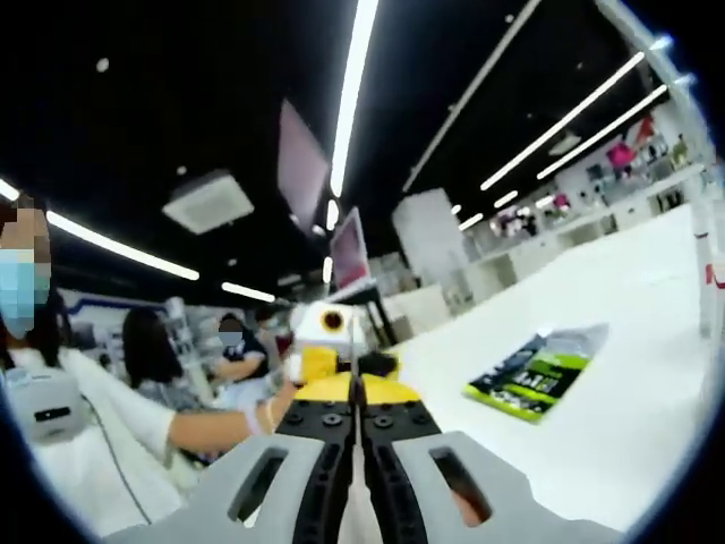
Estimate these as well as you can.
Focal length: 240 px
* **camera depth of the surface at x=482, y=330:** 1.4 feet.
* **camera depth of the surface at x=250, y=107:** 5.2 feet.
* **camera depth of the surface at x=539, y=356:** 0.7 feet.
